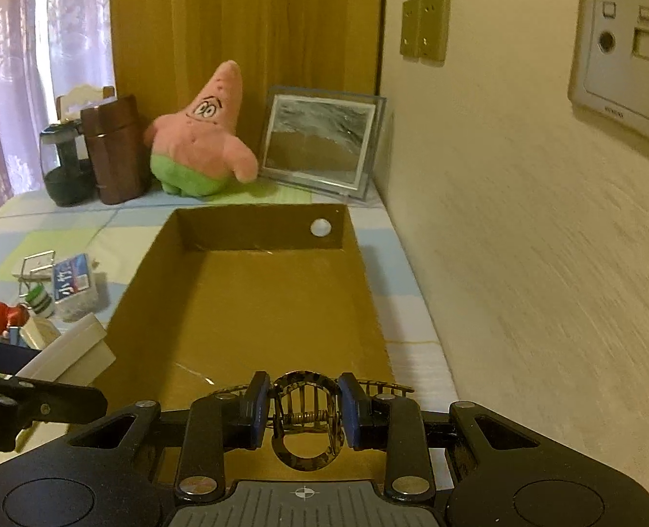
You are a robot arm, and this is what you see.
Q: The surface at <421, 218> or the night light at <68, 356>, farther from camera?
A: the surface at <421, 218>
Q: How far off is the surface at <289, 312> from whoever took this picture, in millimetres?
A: 365 mm
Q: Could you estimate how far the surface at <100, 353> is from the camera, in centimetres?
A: 15.4 cm
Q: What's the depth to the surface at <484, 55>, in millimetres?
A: 242 mm
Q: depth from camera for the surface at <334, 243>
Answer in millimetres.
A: 457 mm
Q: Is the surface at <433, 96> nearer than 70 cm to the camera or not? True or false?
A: true
